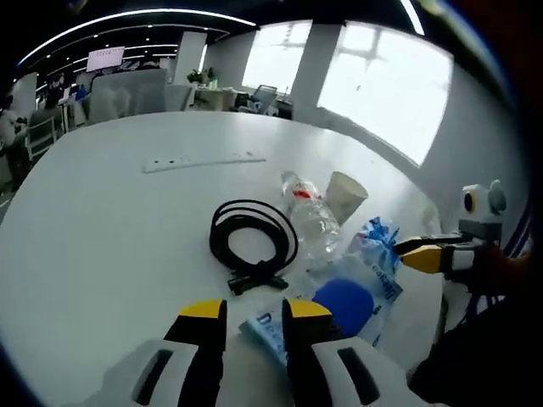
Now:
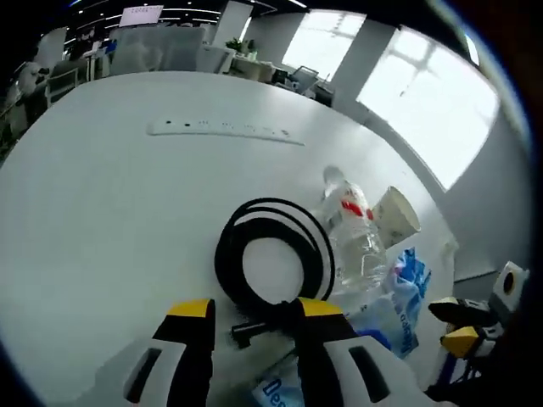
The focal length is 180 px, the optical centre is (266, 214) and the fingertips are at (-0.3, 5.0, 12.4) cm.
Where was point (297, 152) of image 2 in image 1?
[263, 167]
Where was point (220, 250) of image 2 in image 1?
[212, 238]
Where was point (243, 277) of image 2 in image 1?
[231, 251]
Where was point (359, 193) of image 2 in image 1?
[307, 183]
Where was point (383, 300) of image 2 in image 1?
[350, 257]
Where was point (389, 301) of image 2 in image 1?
[356, 257]
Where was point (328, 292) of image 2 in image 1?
[294, 254]
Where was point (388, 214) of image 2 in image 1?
[333, 191]
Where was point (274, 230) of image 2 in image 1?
[248, 222]
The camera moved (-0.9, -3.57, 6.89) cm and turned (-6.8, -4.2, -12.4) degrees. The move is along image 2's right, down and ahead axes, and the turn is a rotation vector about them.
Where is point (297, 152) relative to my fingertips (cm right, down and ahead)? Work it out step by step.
Same point in image 1: (263, 167)
Lens distortion: small
Without the rotation = (263, 167) rotated by (6.8, 4.2, 12.4) degrees = (289, 145)
Parallax in x = 289 − 297 = -8 px, too small to triangulate
Estimated depth ≈ 29.3 cm
Right of the camera ≈ 5.4 cm
Down from the camera ≈ -10.7 cm
Offset = (right, down, depth) − fingertips = (5.4, -10.7, 29.3) − (-0.3, 5.0, 12.4) = (5.7, -15.7, 16.9) cm
Between the fingers? no
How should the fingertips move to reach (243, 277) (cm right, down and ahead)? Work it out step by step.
Same point in image 1: (231, 251)
Lens distortion: small
Without the rotation = (231, 251) rotated by (6.8, 4.2, 12.4) degrees = (240, 222)
Parallax in y = 222 − 277 = -55 px
Pixels from centre = 222 − 214 = 8 px
Depth = (focal length × move down − pixels from centre × move ahead) ÷ parallax = (180 × (-3.57) − 8 × 6.89) ÷ (-55) = (-642.6 − 55.12) ÷ (-55) = -697.72 ÷ (-55) = 12.7 cm
Right of the camera ≈ -1.7 cm
Down from the camera ≈ 4.7 cm
Offset = (right, down, depth) − fingertips = (-1.7, 4.7, 12.7) − (-0.3, 5.0, 12.4) = (-1.4, -0.3, 0.3) cm
Between the fingers? yes
